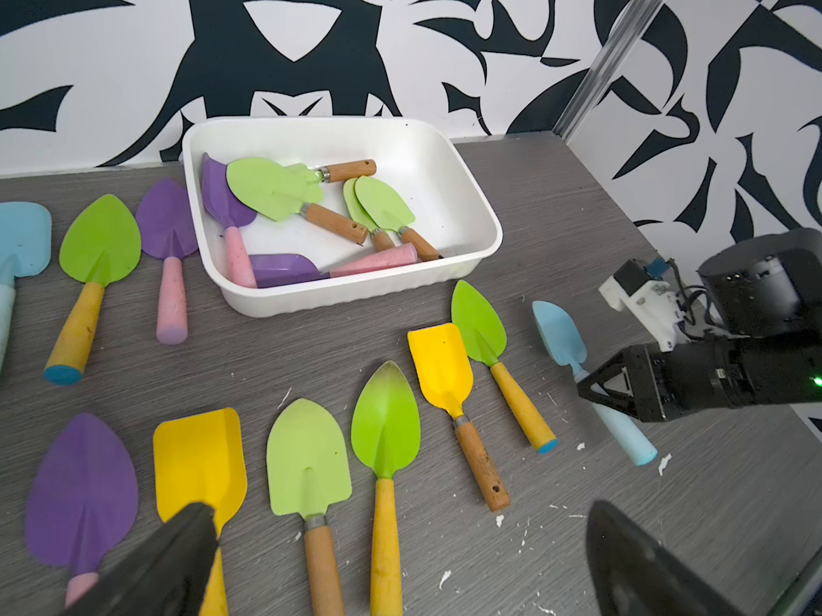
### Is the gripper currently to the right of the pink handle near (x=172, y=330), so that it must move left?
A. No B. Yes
B

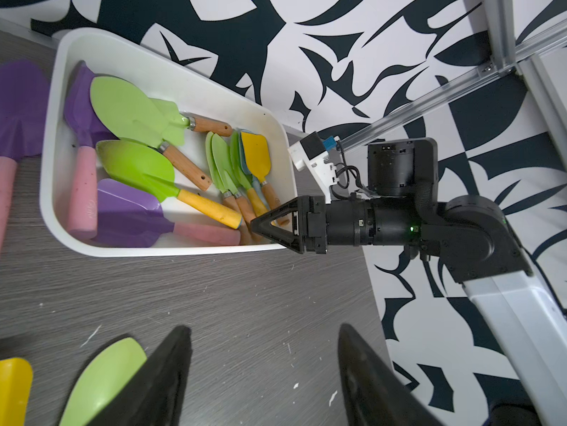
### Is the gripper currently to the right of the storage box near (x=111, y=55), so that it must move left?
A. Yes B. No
A

